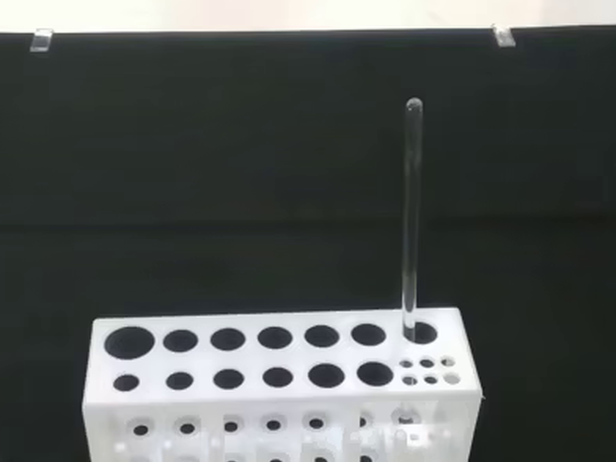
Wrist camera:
The depth of the rod located at x=410, y=214 is 20.9 inches.
The depth of the rack located at x=278, y=425 is 22.7 inches.
The depth of the spot at pixel x=509, y=62 is 40.8 inches.
The depth of the spot at pixel x=583, y=335 is 28.1 inches.
